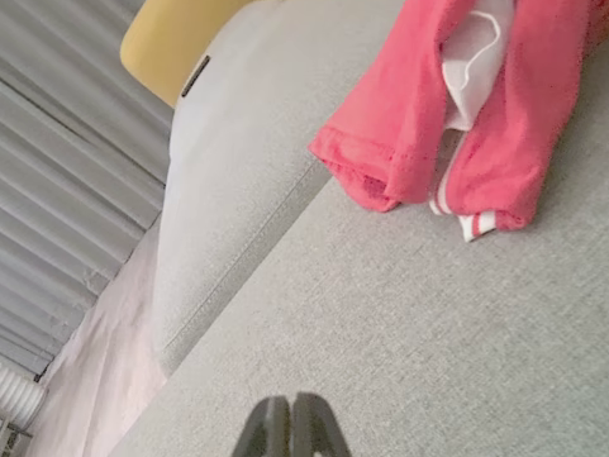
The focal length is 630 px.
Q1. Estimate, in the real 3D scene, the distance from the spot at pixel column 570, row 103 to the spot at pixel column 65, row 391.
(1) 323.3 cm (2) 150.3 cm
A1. (1)

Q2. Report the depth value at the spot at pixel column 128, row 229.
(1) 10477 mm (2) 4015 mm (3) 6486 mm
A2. (2)

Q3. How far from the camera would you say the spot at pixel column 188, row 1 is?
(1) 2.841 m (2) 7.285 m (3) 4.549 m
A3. (1)

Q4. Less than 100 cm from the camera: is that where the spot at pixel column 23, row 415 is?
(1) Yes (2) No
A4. (2)

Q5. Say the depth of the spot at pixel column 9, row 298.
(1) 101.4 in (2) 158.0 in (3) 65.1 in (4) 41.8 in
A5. (2)

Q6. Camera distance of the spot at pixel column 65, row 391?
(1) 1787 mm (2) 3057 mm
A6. (2)

